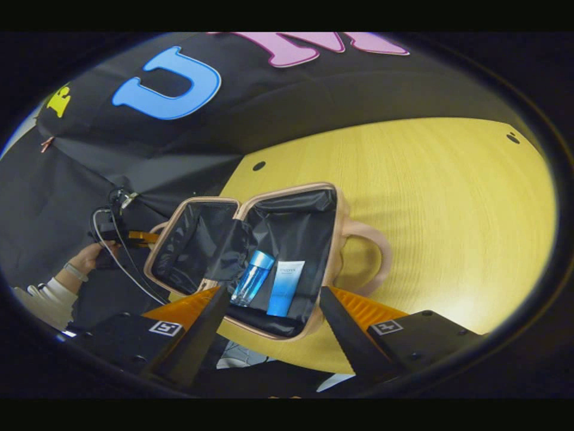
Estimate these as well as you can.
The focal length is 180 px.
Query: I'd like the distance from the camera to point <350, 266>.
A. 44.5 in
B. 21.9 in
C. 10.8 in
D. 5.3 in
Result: C
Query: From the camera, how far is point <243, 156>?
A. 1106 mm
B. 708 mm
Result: B
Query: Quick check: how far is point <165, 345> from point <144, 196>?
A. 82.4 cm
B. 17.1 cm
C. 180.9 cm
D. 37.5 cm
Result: A
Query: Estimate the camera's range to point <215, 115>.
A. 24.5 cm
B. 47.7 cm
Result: B
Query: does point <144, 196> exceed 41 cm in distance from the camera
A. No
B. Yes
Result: B
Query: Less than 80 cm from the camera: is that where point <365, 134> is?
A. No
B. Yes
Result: B
